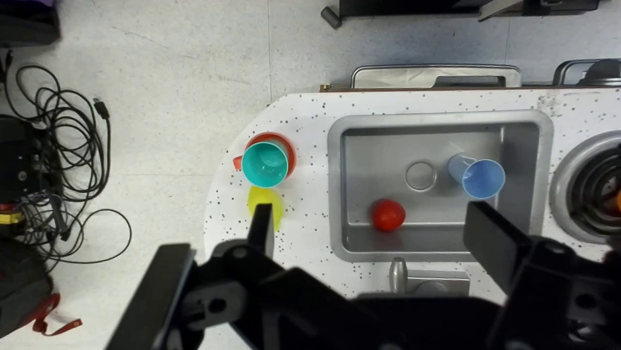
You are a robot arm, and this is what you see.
<question>Which of these two is further from the camera: the blue cup at pixel (483, 179), the grey sink at pixel (421, 141)?</question>
<answer>the grey sink</answer>
<question>How wide should I open the fingers to get around the red ball at pixel (388, 214)?</question>
<answer>5 cm</answer>
<question>depth from camera for the teal cup at pixel (264, 164)</question>
<answer>42 cm</answer>
<question>What's the camera's distance to the red ball at pixel (388, 214)?</question>
<answer>47 cm</answer>
